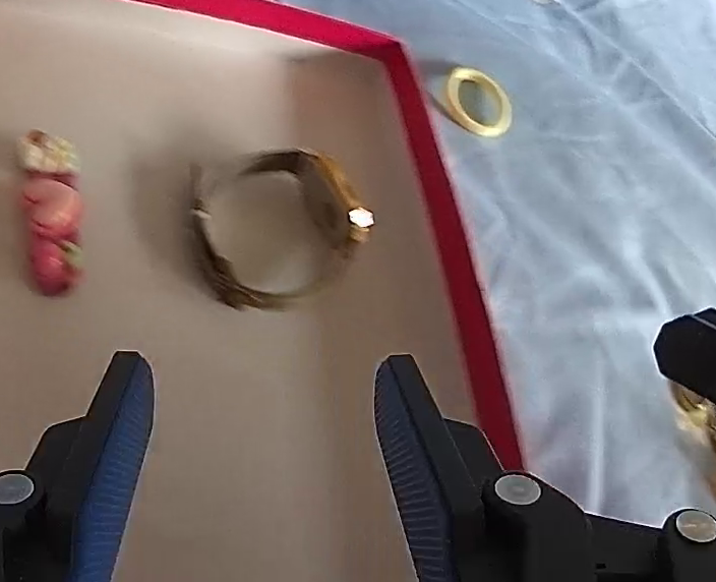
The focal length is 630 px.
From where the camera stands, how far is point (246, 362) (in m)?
0.192

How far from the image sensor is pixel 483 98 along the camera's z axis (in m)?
0.320

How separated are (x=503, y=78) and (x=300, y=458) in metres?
0.239

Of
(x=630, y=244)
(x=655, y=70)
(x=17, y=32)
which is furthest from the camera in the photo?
(x=655, y=70)

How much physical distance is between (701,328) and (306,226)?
0.455 ft

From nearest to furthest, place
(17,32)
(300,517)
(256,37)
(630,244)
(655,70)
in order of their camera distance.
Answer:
(300,517) → (17,32) → (256,37) → (630,244) → (655,70)

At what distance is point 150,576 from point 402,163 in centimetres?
18.4

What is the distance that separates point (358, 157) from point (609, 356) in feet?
0.466

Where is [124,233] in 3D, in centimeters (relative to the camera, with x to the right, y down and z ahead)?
(-7.5, -1.8, 19.3)

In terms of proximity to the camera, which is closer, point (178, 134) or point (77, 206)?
point (77, 206)

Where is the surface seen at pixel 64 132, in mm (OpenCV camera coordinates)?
(-102, -54, 198)

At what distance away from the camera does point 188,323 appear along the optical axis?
0.624ft

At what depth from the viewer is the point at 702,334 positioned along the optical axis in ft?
0.513

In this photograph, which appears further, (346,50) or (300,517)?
(346,50)

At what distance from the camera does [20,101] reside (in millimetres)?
194

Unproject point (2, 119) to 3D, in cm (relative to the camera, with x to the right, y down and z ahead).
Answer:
(-12.3, -5.8, 18.8)

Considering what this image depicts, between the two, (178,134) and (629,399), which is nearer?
(178,134)

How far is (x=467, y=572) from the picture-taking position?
0.240 feet

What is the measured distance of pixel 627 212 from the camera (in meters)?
0.326

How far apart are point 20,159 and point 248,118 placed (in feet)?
0.306

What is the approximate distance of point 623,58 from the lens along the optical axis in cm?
40.0

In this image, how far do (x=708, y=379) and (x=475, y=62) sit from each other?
0.227 metres

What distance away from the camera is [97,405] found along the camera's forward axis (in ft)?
0.308
